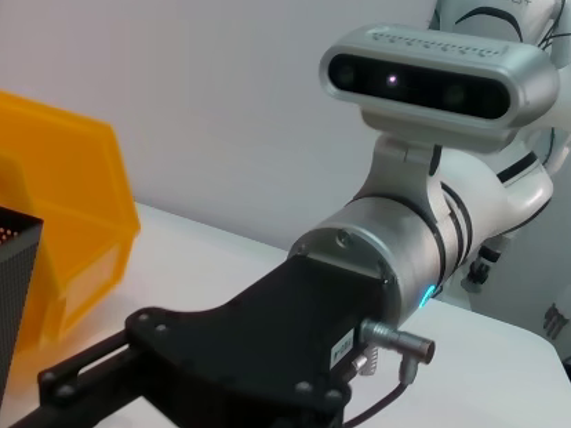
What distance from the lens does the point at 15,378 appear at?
1.446 ft

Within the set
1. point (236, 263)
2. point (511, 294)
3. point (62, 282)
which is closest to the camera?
point (62, 282)

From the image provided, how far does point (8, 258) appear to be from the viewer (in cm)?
32.6

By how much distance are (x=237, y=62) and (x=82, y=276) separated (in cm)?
37.3

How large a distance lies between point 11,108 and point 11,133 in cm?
1.5

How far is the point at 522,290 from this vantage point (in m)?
2.633

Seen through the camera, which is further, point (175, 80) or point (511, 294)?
point (511, 294)

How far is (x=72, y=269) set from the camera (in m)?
0.440

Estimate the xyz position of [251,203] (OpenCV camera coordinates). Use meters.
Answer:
(-0.032, -0.010, 0.797)

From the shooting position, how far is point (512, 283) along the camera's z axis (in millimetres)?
2632

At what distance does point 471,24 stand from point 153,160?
156.0 centimetres

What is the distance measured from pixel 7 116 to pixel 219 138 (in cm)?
29.4

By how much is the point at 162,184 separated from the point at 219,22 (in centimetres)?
16.3

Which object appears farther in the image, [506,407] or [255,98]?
[255,98]

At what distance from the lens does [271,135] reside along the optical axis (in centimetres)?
78.2

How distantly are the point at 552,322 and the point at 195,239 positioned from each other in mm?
1764

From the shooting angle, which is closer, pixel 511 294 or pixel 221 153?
pixel 221 153

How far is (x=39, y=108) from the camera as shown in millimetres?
514

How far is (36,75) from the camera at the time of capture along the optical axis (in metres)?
0.797

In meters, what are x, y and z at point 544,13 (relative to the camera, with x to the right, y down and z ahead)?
(0.657, -0.512, 2.138)

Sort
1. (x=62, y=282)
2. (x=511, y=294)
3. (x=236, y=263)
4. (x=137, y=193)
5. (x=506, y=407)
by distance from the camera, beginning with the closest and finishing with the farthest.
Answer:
(x=62, y=282)
(x=506, y=407)
(x=236, y=263)
(x=137, y=193)
(x=511, y=294)

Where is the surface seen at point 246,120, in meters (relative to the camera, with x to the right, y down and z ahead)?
(-0.037, -0.087, 0.781)

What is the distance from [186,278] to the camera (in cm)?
64.9
